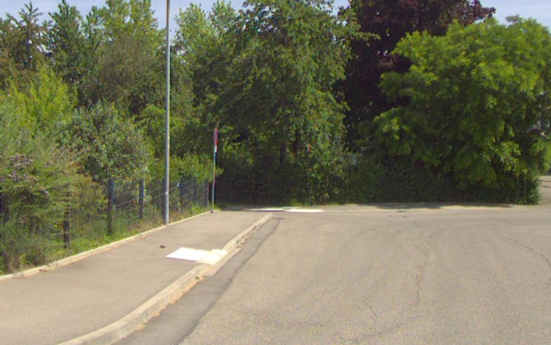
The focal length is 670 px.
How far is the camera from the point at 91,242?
11492 millimetres

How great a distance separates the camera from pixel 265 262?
37.5 ft

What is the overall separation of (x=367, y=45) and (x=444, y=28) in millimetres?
5418

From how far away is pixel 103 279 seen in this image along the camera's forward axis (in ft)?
26.8

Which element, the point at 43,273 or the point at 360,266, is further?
the point at 360,266

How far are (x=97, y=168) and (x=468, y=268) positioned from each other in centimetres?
840

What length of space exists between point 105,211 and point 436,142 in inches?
1020

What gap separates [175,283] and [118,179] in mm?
7697

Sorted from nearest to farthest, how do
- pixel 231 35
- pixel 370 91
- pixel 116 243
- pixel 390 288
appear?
pixel 390 288 → pixel 116 243 → pixel 231 35 → pixel 370 91

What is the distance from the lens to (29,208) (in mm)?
9106

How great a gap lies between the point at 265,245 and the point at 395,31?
96.1 ft

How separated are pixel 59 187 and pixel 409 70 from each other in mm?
26898

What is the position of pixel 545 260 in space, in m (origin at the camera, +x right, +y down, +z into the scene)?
(4.49, 1.45, 12.73)

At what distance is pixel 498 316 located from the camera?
7.84 meters

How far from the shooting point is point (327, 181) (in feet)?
116

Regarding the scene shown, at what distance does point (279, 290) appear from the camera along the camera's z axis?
892cm

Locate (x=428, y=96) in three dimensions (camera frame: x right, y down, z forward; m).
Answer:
(7.25, -3.61, 35.38)

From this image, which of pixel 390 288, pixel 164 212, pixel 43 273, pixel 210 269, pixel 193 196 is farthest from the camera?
pixel 193 196

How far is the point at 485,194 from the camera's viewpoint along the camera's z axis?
37.7m

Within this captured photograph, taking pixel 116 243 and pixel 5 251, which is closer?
pixel 5 251

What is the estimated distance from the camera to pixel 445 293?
29.8 feet

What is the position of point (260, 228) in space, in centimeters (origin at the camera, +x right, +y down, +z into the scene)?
(-45, 143, 1818)

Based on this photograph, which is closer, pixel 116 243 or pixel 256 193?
pixel 116 243
